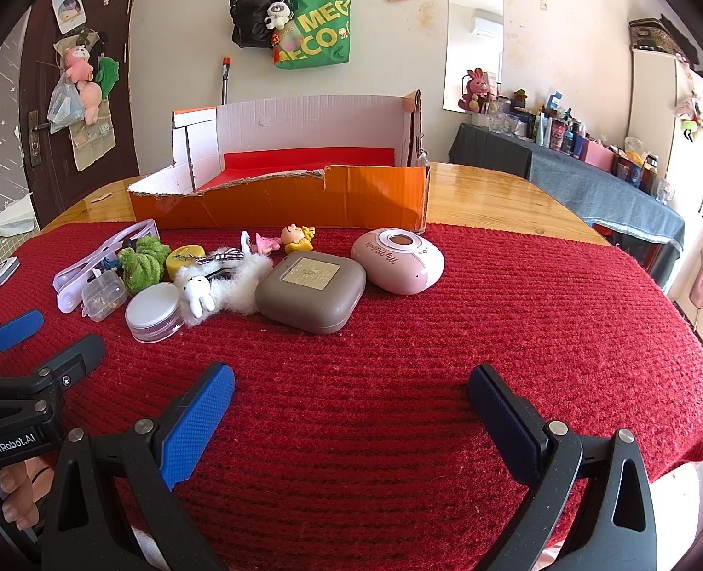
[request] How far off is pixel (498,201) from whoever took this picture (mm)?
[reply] 318
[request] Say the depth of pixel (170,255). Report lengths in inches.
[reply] 6.5
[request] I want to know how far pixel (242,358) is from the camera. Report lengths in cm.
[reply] 11.8
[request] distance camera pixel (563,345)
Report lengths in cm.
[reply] 12.2
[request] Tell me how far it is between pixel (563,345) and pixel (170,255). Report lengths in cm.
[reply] 25.0
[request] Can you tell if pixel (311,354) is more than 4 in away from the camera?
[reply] yes
